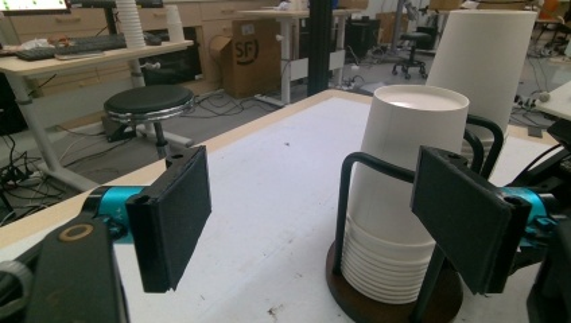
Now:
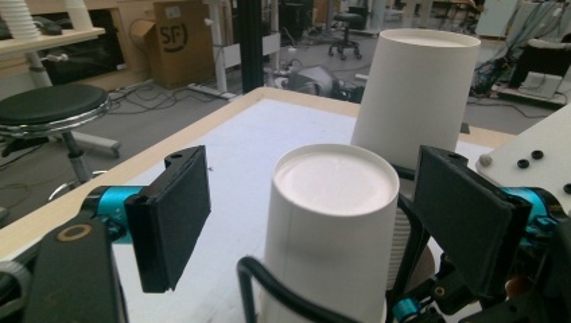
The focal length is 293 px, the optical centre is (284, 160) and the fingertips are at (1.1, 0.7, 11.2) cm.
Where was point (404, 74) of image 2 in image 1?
[468, 40]
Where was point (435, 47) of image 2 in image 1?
[498, 14]
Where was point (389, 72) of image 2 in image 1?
[455, 40]
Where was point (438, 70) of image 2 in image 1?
[497, 35]
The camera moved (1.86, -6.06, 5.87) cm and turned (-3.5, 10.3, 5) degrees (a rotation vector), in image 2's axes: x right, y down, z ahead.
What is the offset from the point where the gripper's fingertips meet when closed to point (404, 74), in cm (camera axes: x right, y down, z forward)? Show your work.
Same point in image 1: (468, 40)
Lens distortion: small
Corrected for the turn = (468, 40) rotated by (3.5, -10.3, -5) degrees = (394, 17)
Shift in y = 17 - 74 = -57 px
Pixels from centre = 17 - 160 = -143 px
Depth = (focal length * move down - pixels from centre * move ahead) / shift = (293 * (-6.06) - (-143) * 5.87) / (-57) = (-1775.58 - (-839.41)) / (-57) = -936.17 / (-57) = 16.4 cm
Right of the camera = (x - centre x) * depth / focal length = (404 - 284) * 16.4 / 293 = 6.7 cm
Down from the camera = (y - centre y) * depth / focal length = (74 - 160) * 16.4 / 293 = -4.8 cm
From the fingertips = (right, down, depth) - fingertips = (6.7, -4.8, 16.4) - (1.1, 0.7, 11.2) = (5.6, -5.5, 5.2) cm
Between the fingers? no
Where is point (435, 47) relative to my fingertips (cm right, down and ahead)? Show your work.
Same point in image 1: (498, 14)
Lens distortion: small
Corrected for the turn = (498, 14) rotated by (3.5, -10.3, -5) degrees = (419, -8)
Shift in y = -8 - 47 = -55 px
Pixels from centre = -8 - 160 = -168 px
Depth = (focal length * move down - pixels from centre * move ahead) / shift = (293 * (-6.06) - (-168) * 5.87) / (-55) = (-1775.58 - (-986.16)) / (-55) = -789.42 / (-55) = 14.4 cm
Right of the camera = (x - centre x) * depth / focal length = (435 - 284) * 14.4 / 293 = 7.4 cm
Down from the camera = (y - centre y) * depth / focal length = (47 - 160) * 14.4 / 293 = -5.6 cm
From the fingertips = (right, down, depth) - fingertips = (7.4, -5.6, 14.4) - (1.1, 0.7, 11.2) = (6.3, -6.3, 3.2) cm
Between the fingers? no
